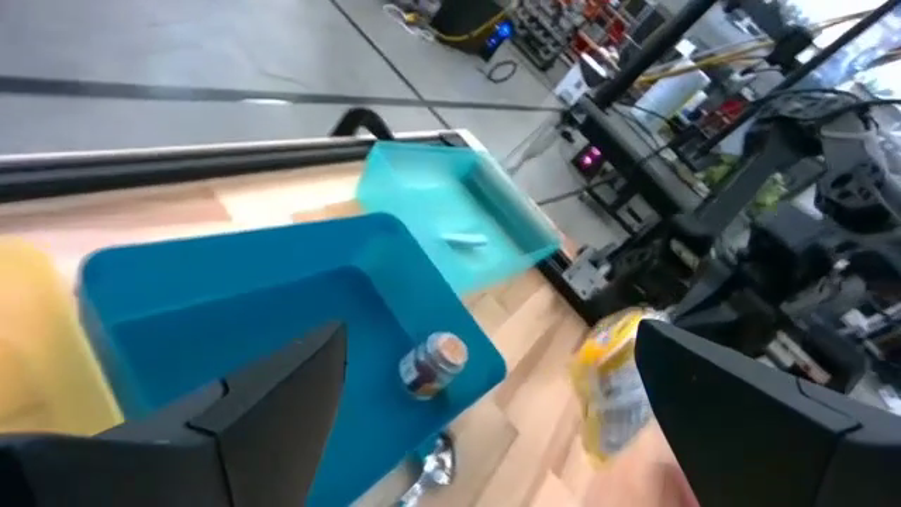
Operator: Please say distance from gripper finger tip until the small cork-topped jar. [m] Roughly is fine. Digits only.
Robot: 0.27
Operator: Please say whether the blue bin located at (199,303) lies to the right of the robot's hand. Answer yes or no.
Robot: no
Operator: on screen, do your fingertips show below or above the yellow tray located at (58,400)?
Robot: above
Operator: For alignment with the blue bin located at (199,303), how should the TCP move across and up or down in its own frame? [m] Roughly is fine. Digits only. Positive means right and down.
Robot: (-0.20, 0.09)
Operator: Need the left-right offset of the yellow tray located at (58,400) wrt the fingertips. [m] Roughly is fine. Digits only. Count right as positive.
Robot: -0.22
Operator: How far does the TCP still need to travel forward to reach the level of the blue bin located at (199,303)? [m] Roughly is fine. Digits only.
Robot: 0.20
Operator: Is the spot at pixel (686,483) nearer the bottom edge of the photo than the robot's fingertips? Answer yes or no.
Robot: yes
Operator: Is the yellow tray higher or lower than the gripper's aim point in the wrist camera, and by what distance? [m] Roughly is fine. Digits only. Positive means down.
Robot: 0.10
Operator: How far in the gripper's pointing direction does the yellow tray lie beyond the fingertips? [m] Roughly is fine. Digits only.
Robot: 0.10
